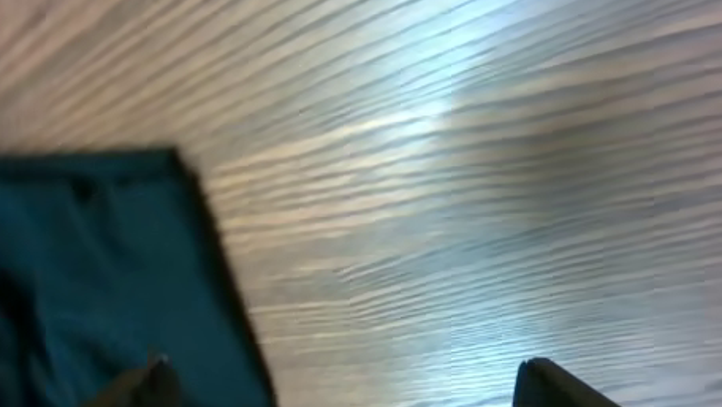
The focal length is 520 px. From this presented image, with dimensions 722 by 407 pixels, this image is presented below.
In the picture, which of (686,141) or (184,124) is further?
(184,124)

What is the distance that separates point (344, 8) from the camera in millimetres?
242

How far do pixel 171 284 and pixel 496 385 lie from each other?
19.1 centimetres

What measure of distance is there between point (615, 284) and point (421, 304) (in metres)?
0.10

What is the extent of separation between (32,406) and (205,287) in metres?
0.17

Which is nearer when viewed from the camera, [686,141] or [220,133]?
[686,141]

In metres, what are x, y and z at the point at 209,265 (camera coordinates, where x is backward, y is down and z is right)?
(-0.291, 0.035, -0.087)

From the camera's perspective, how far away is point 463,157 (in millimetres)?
248

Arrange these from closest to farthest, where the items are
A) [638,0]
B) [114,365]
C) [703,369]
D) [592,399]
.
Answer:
[592,399] < [638,0] < [703,369] < [114,365]

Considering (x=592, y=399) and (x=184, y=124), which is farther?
(x=184, y=124)

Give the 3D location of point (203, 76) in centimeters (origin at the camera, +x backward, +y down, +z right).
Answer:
(-27.3, -6.8, -8.5)

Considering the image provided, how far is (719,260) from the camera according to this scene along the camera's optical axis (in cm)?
23.0

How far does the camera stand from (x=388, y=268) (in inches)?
10.91

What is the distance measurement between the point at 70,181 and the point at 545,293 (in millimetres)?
279

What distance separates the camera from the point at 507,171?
24.4 centimetres

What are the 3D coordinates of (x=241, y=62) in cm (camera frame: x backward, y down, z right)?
(-26.4, -7.3, -6.2)

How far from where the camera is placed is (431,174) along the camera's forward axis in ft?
0.84

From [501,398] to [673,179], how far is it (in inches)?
5.60

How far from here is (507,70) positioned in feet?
0.76

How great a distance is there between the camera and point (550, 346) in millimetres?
265

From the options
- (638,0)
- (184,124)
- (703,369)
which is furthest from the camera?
(184,124)

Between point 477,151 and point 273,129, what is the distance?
0.348 ft

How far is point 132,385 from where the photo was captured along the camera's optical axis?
3.01 inches
